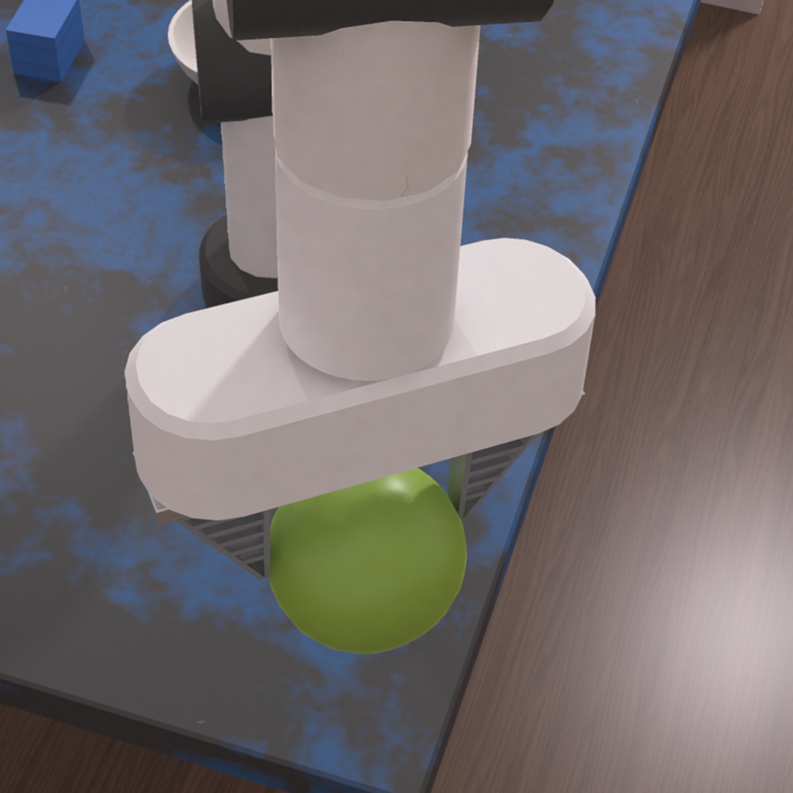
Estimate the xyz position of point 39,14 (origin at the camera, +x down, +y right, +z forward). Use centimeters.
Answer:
(-24.8, -23.2, 112.2)

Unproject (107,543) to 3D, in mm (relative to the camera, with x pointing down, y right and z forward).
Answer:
(76, -150, 895)

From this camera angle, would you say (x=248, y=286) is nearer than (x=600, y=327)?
Yes

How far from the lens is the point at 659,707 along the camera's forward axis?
154.9cm

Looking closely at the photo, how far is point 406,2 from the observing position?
0.37 meters

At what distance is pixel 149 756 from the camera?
1.50m

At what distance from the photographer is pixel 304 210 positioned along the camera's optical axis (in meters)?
0.42

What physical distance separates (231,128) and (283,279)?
467mm

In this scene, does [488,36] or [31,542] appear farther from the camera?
[488,36]

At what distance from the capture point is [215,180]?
1.08m

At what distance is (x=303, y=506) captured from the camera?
0.52 meters

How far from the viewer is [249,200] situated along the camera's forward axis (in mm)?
931

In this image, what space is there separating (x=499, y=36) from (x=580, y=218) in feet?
0.60

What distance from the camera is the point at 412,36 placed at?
37.9 cm

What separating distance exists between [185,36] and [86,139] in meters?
0.10

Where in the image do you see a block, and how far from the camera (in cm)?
(45, 38), 110.8 cm

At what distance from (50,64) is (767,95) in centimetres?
120.5
